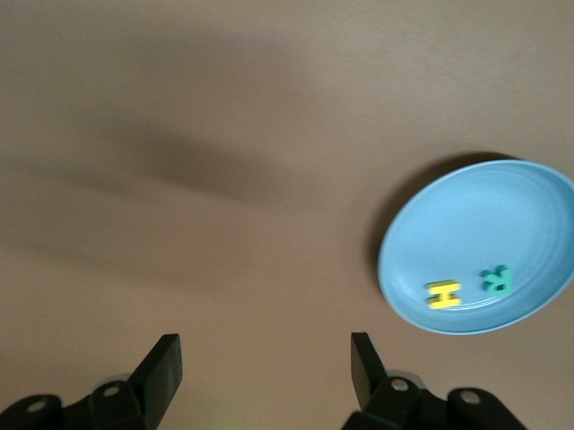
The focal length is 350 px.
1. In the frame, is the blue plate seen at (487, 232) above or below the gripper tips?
above
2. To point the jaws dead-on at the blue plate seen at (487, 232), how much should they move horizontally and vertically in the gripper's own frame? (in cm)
right by 20.9 cm / up by 2.3 cm
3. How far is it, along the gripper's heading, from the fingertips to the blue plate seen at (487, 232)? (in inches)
7.0 in
